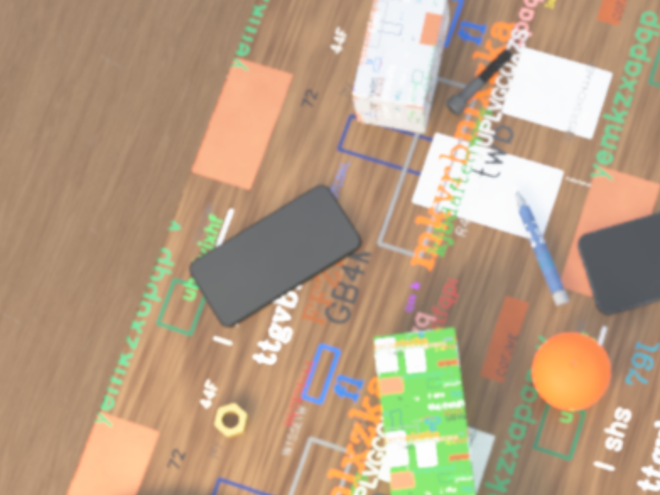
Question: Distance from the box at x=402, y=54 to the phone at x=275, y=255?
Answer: About 21 cm, straight-line.

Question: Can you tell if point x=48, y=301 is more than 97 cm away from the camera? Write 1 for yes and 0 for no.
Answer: 1

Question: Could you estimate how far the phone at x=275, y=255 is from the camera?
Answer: Estimated at 140 cm.

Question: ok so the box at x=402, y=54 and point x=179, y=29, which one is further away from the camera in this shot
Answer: Point x=179, y=29, I'd say.

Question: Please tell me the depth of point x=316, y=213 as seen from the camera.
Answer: Depth: 141 cm.

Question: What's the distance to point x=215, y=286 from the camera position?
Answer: 140 cm from the camera.

